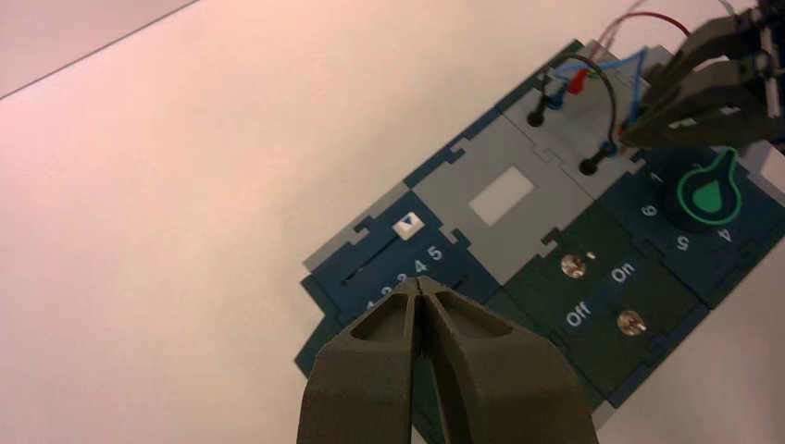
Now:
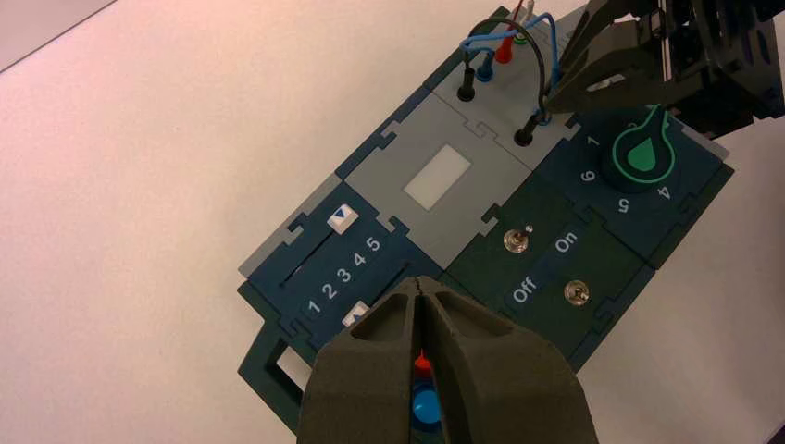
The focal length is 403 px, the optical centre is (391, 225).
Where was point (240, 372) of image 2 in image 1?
[295, 361]
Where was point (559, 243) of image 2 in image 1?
[616, 273]
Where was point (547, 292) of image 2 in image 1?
[601, 319]
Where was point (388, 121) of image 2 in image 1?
[458, 137]
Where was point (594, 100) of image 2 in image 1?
[674, 136]
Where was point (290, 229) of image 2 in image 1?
[356, 230]
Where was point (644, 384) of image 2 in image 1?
[681, 423]
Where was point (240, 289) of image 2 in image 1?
[303, 282]
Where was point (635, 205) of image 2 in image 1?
[694, 244]
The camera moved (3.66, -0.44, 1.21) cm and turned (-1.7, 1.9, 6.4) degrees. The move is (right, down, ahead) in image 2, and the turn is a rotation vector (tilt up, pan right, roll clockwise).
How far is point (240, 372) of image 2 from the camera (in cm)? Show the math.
In image 1: (295, 361)
Lens distortion: small
With the camera's turn undone = (295, 361) rotated by (1.7, -1.9, -6.4) degrees = (297, 359)
Parallax in x = 297 - 240 = 57 px
Pixels from centre = 297 - 391 = -94 px
Depth = (focal length * move right - pixels from centre * move ahead) / parallax = (403 * 3.66 - (-94) * 1.21) / 57 = (1474.98 - (-113.74)) / 57 = 1588.72 / 57 = 27.9 cm
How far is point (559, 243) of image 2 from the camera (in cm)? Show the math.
In image 1: (616, 273)
Lens distortion: small
With the camera's turn undone = (616, 273) rotated by (1.7, -1.9, -6.4) degrees = (602, 236)
Parallax in x = 602 - 559 = 43 px
Pixels from centre = 602 - 391 = 211 px
Depth = (focal length * move right - pixels from centre * move ahead) / parallax = (403 * 3.66 - 211 * 1.21) / 43 = (1474.98 - 255.31) / 43 = 1219.67 / 43 = 28.4 cm
